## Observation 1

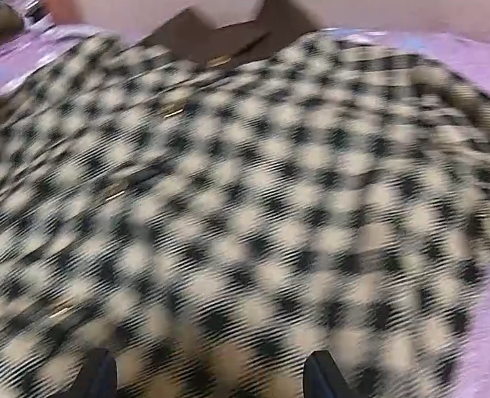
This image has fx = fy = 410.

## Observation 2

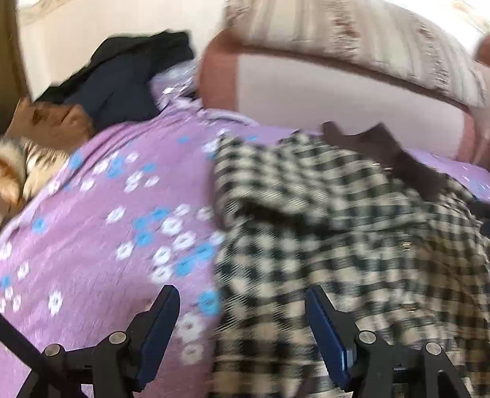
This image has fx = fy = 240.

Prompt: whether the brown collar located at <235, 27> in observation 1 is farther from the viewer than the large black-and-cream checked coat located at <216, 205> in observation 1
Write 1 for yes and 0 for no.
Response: 1

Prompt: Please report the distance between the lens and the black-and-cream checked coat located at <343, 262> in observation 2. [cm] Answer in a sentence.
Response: By my estimate, the black-and-cream checked coat located at <343, 262> in observation 2 is 21.7 cm from the camera.

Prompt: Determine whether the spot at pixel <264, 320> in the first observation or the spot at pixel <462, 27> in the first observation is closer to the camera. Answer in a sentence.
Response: Between the spot at pixel <264, 320> in the first observation and the spot at pixel <462, 27> in the first observation, the one closer to the camera is the spot at pixel <264, 320> in the first observation.

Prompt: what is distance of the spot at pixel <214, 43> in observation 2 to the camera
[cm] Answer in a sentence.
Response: The camera is separated from the spot at pixel <214, 43> in observation 2 by 51.3 cm.

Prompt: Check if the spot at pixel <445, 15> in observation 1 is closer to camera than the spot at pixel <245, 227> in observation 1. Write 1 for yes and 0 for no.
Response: 0

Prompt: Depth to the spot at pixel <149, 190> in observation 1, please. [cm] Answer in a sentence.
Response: The spot at pixel <149, 190> in observation 1 lies at roughly 23.6 cm from the camera.

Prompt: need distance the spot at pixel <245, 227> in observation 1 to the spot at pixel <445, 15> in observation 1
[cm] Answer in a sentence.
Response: In the real scene, the spot at pixel <245, 227> in observation 1 and the spot at pixel <445, 15> in observation 1 are separated by 40.1 cm, point to point.

